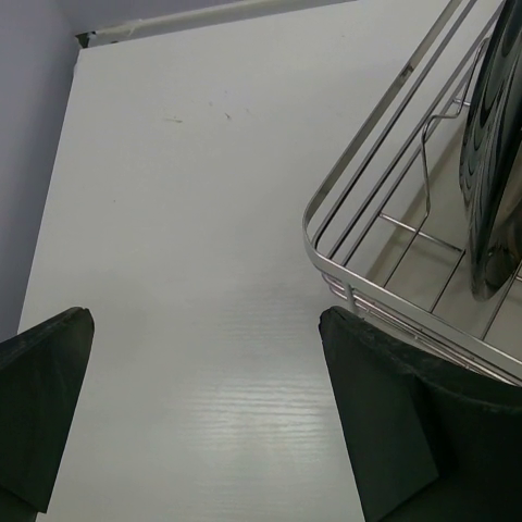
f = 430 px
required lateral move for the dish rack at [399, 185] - right
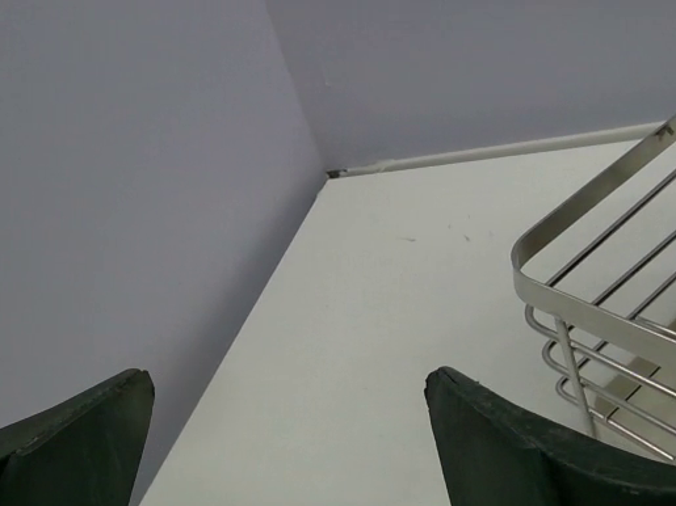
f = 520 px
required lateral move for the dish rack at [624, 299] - right
